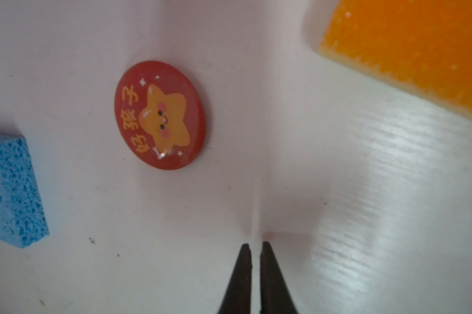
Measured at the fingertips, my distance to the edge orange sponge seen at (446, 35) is 10 cm.
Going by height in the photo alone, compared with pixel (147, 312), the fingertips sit higher.
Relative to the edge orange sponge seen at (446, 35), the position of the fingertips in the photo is lower.
